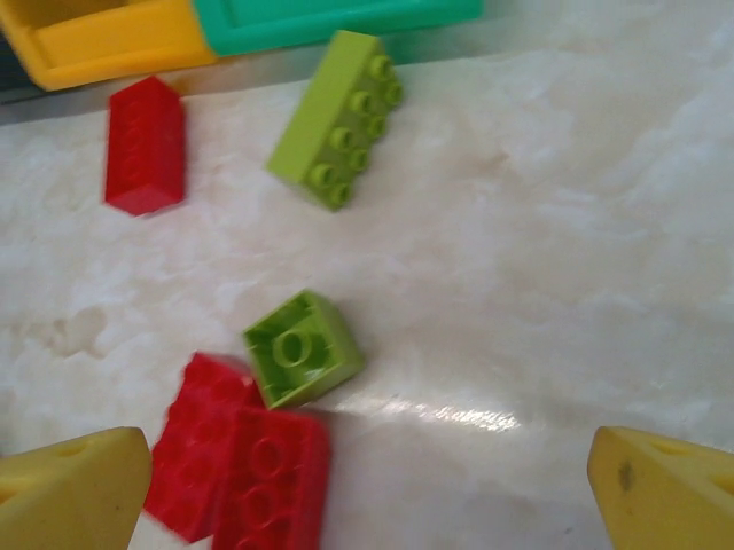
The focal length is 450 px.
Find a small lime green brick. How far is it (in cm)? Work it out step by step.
Location: (304, 352)
Opposite edges: (256, 378), (344, 322)
Apparent span = √((344 - 256)² + (378 - 322)²) = 104 px
Actual span ≈ 3.8 cm
Distance from the camera = focal length · actual span / apparent span = 450 · 3.8 / 104 = 16.4 cm
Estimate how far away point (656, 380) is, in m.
0.137
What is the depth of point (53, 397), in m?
0.230
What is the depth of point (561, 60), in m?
0.174
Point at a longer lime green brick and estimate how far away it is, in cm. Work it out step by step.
Location: (322, 151)
Opposite edges: (304, 190), (381, 44)
Apparent span = √((381 - 304)² + (190 - 44)²) = 165 px
Actual span ≈ 6.4 cm
Distance from the camera = focal length · actual span / apparent span = 450 · 6.4 / 165 = 17.5 cm
